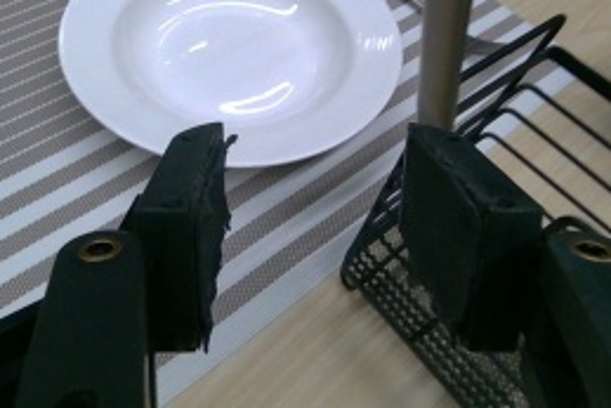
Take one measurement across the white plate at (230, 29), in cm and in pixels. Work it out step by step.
Physical size ≈ 20.5 cm
Edge pixels: (60, 49), (399, 49)
Size in pixels = 399 - 60 = 339 px
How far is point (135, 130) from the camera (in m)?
0.269
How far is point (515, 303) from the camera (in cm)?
7.5
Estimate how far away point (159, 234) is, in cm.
7.2
